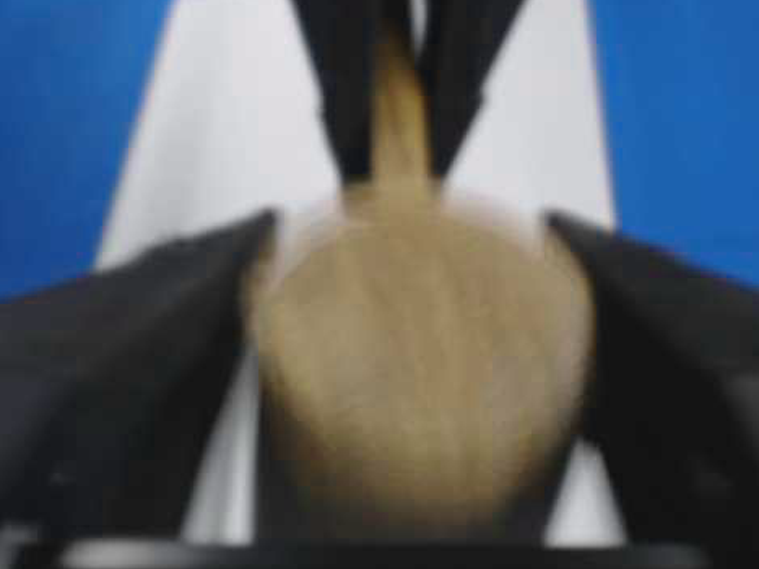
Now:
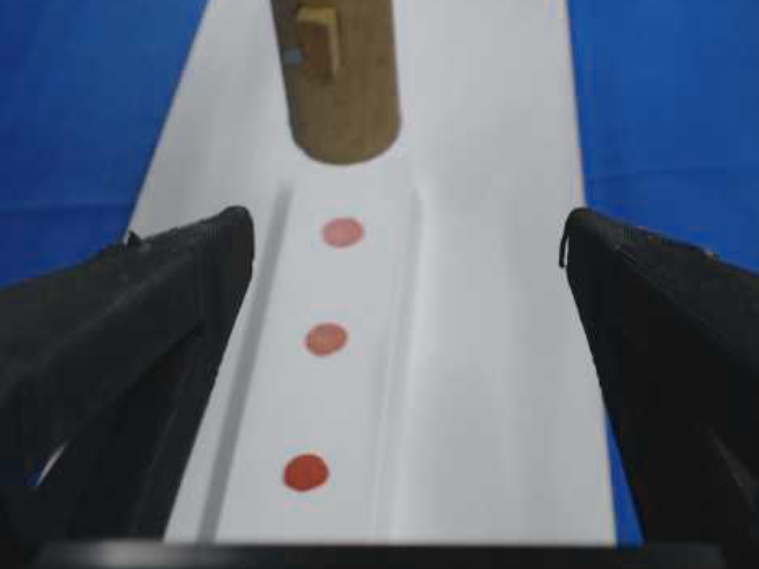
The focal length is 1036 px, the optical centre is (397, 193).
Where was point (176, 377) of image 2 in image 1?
on the gripper
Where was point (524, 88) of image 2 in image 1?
[544, 128]
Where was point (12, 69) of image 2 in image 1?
out of view
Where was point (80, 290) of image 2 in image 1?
on the gripper
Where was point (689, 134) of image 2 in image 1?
[748, 184]
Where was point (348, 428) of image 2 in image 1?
out of view
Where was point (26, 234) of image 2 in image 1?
out of view
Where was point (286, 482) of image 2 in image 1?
out of view
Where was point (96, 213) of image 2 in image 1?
hidden
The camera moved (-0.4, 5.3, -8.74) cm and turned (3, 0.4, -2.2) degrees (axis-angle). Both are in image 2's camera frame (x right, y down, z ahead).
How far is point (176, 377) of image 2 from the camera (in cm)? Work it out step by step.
In image 1: it moves with the camera, so can't triangulate
Estimated depth ≈ 13.9 cm
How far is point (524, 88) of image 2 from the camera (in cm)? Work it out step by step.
In image 1: (544, 128)
Lens distortion: small
With the camera's turn undone = (544, 128) rotated by (-3, -0.4, 2.2) degrees = (538, 188)
Shift in y = 188 - 88 = 100 px
Pixels from centre = 188 - 193 = -5 px
Depth = (focal length · move down - pixels from centre · move ahead) / shift = (1036 · 5.3 - (-5) · (-8.74)) / 100 = (5490.8 - 43.7) / 100 = 5447.1 / 100 = 54.5 cm
